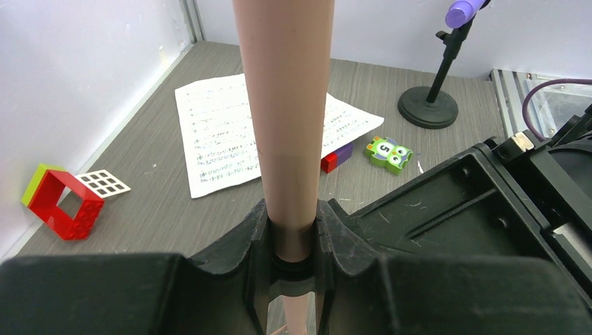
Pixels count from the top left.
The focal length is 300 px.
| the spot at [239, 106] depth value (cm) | 60.4 |
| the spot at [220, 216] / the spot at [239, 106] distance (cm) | 24.5 |
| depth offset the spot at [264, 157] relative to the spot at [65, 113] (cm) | -39.5 |
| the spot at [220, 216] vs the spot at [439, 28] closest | spot at [220, 216] |
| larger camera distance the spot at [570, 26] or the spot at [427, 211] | spot at [570, 26] |
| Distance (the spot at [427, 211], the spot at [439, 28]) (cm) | 60.6 |
